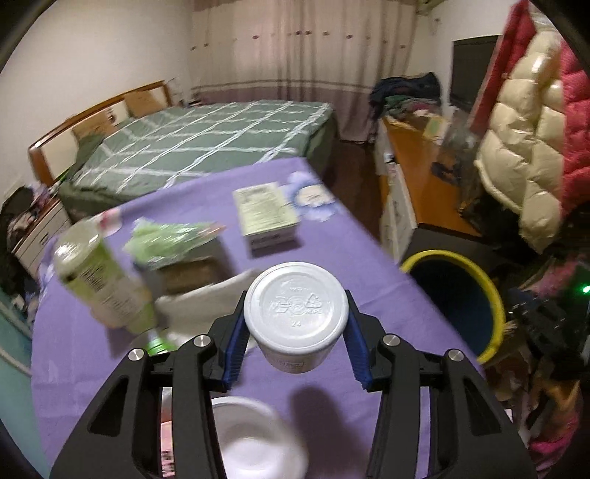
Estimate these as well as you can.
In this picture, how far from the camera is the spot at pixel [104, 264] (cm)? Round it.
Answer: about 12 centimeters
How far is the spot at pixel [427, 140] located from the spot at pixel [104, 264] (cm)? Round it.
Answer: about 178 centimeters
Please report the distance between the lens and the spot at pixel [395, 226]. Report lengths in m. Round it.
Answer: about 0.91 meters
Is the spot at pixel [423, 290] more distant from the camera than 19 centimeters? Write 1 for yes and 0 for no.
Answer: 1
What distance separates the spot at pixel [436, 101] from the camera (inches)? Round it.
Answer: about 59 inches
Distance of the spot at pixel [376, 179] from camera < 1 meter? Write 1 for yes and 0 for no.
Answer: 0
